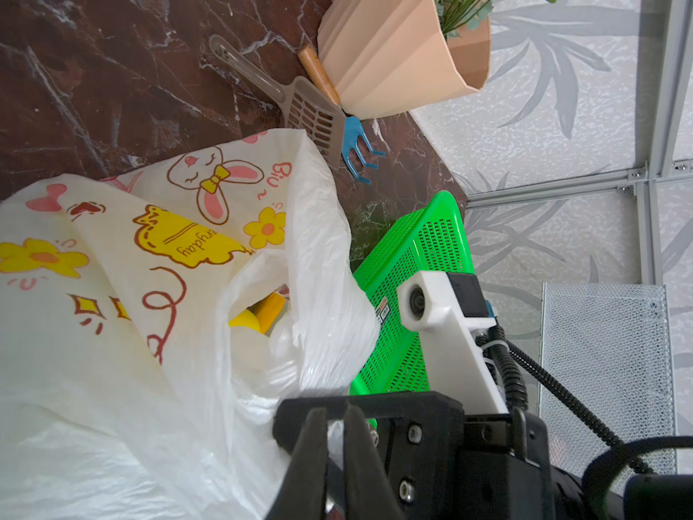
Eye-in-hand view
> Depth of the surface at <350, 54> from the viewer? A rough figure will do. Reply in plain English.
Looks like 38 centimeters.
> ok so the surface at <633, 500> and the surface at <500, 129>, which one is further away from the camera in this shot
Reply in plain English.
The surface at <500, 129> is deeper.
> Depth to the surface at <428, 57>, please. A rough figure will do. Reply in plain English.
Roughly 33 centimeters from the viewpoint.
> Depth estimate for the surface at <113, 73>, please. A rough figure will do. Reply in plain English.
Roughly 24 centimeters.
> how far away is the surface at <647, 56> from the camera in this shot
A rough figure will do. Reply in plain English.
It's roughly 47 centimeters from the lens.
